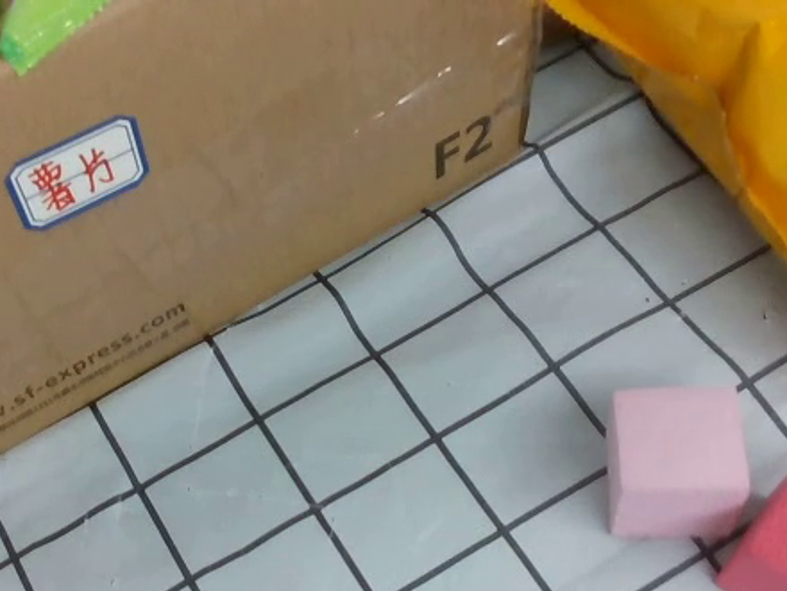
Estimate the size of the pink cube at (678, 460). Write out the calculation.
Real size ≈ 4.8 cm
Opposite edges: (678, 387), (678, 538)
Size in the image = 538 - 387 = 151 px
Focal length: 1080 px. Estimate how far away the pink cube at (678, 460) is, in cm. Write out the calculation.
Distance from the camera = focal length * real size / size in the image = 1080 * 4.8 / 151 = 34.3 cm
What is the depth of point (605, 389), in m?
0.381
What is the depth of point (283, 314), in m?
0.410
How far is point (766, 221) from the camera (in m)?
0.361
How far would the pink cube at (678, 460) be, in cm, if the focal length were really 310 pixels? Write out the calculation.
Distance from the camera = focal length * real size / size in the image = 310 * 4.8 / 151 = 9.9 cm
